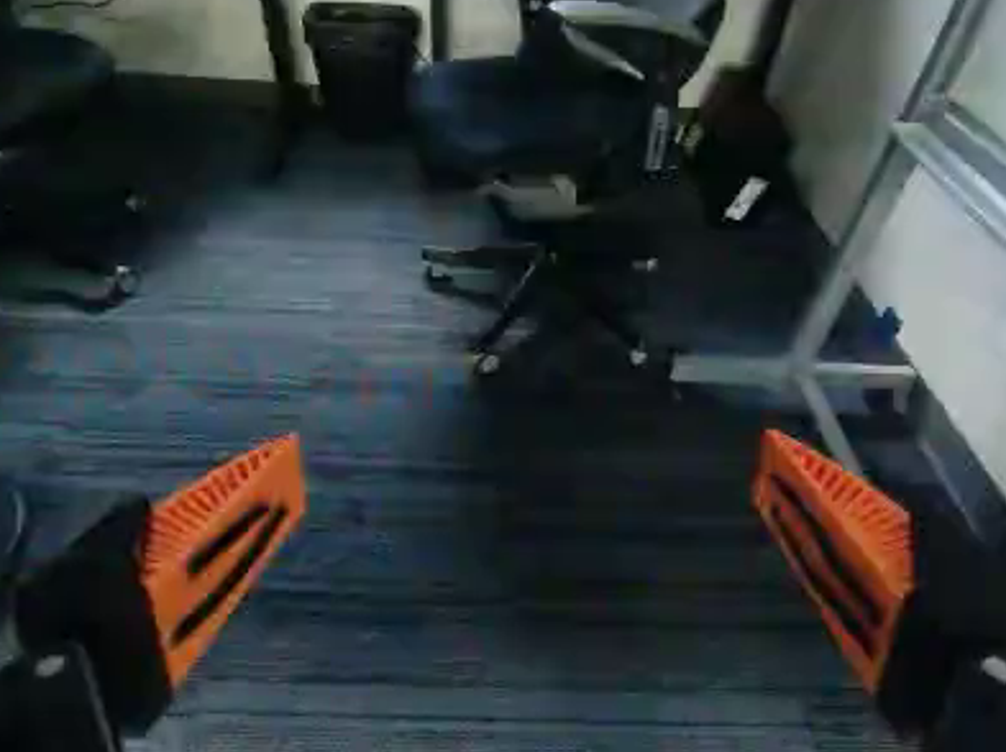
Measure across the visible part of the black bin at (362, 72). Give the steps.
Actual size ≈ 44.6 cm
Edges: (362, 3), (362, 139)
Size in the image = 139 - 3 = 136 px
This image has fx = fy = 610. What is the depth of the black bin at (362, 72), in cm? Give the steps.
Distance from the camera = focal length * actual size / size in the image = 610 * 44.6 / 136 = 200.0 cm
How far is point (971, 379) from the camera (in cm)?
120.4
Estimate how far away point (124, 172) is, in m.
1.916
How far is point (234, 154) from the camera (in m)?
2.062
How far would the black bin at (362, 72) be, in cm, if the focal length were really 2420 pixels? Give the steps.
Distance from the camera = focal length * actual size / size in the image = 2420 * 44.6 / 136 = 793.6 cm
